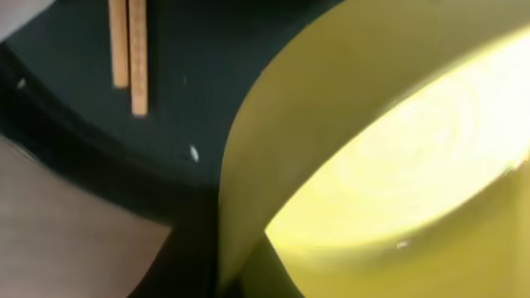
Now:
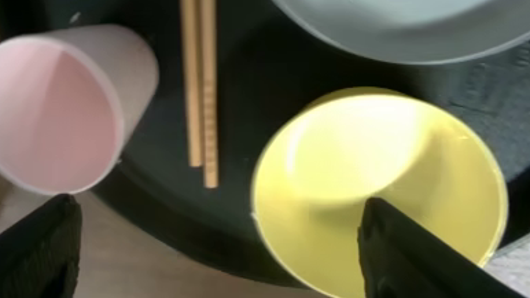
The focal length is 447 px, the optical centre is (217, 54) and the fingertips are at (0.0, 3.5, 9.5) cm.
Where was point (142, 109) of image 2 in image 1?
[45, 2]
